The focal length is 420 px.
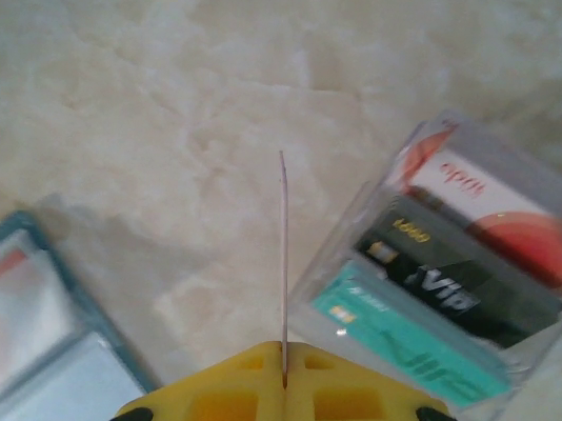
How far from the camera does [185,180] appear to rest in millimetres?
246

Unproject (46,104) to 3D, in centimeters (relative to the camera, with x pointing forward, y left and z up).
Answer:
(25.4, 14.5, 6.6)

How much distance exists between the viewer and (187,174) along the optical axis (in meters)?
0.247

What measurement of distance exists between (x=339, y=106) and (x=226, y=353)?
0.158 meters

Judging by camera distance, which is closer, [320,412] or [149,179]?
[320,412]

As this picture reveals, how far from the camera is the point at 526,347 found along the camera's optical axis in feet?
0.757

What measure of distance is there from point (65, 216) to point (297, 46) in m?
0.174

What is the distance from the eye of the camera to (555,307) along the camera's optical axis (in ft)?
0.573

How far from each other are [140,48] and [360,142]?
0.487 feet

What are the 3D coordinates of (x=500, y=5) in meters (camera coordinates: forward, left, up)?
(0.255, -0.136, 0.127)

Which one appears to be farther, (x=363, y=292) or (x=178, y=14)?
(x=178, y=14)

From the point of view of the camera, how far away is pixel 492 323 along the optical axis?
0.190m

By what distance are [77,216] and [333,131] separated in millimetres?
161

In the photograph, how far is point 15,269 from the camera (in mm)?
231

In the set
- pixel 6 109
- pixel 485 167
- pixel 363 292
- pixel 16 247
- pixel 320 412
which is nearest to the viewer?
pixel 320 412

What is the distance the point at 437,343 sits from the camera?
18.5 cm

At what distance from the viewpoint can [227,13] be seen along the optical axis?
25.8 centimetres

